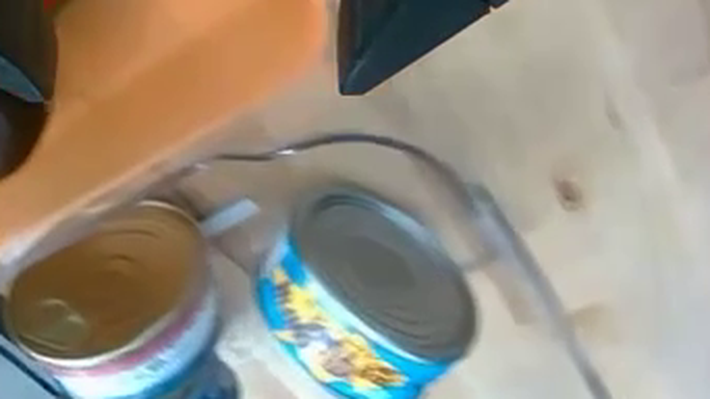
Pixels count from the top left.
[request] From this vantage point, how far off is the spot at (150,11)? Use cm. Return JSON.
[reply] {"result_cm": 24.4}
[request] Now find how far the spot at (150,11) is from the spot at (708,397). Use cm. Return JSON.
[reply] {"result_cm": 34.4}
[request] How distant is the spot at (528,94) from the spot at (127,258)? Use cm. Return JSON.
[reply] {"result_cm": 17.3}
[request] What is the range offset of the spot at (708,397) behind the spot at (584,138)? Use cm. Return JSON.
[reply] {"result_cm": 10.1}
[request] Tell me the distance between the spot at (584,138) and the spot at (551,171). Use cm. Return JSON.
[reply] {"result_cm": 1.9}
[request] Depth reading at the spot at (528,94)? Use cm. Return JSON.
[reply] {"result_cm": 27.4}
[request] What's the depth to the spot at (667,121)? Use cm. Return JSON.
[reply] {"result_cm": 28.3}
